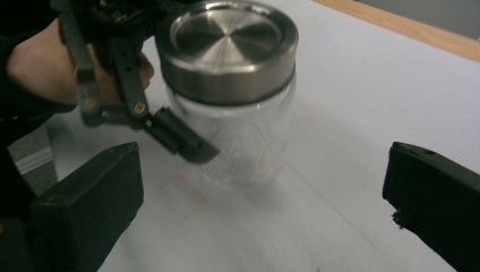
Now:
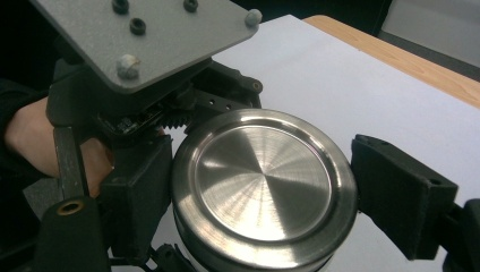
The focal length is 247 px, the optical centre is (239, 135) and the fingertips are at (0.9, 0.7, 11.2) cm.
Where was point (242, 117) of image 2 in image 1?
[206, 5]
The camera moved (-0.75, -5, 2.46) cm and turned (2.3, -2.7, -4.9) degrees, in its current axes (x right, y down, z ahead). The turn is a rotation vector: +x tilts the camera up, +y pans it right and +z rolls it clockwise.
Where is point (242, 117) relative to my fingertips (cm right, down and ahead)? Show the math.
Same point in image 1: (206, 5)
Lens distortion: small
With the camera's turn undone = (206, 5) rotated by (-2.3, 2.7, 4.9) degrees = (229, 16)
Shift in y = 16 − 117 = -101 px
Pixels from centre = 16 − 135 = -119 px
Depth = (focal length × move down − pixels from centre × move ahead) ÷ shift = (247 × (-5) − (-119) × 2.46) ÷ (-101) = (-1235 − (-292.74)) ÷ (-101) = -942.26 ÷ (-101) = 9.3 cm
Right of the camera = (x − centre x) × depth ÷ focal length = (242 − 239) × 9.3 ÷ 247 = 0.1 cm
Down from the camera = (y − centre y) × depth ÷ focal length = (117 − 135) × 9.3 ÷ 247 = -0.7 cm
Offset = (right, down, depth) − fingertips = (0.1, -0.7, 9.3) − (0.9, 0.7, 11.2) = (-0.8, -1.4, -1.9) cm
Between the fingers? no
